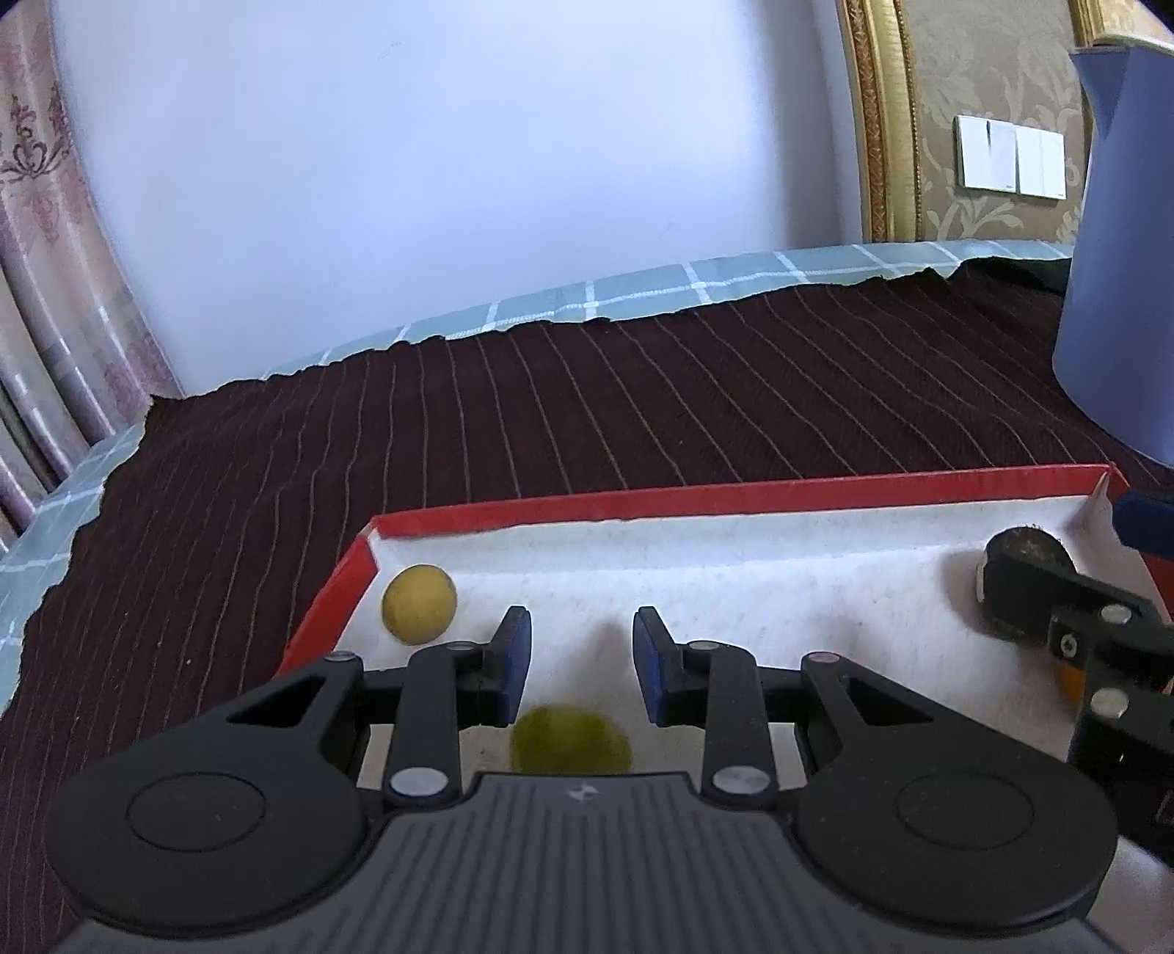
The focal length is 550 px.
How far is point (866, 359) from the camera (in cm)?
29.5
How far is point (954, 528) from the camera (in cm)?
17.5
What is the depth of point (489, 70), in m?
0.532
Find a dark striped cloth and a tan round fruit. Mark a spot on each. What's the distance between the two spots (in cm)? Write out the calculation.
Dark striped cloth: at (250, 485), depth ≈ 33.2 cm
Tan round fruit: at (422, 594), depth ≈ 19.3 cm
Offset across the image ≈ 17.6 cm
Depth offset = 33.2 − 19.3 = 13.9 cm
Total distance = √(offset across the image² + depth offset²) = √(17.6² + 13.9²) = 22.4 cm
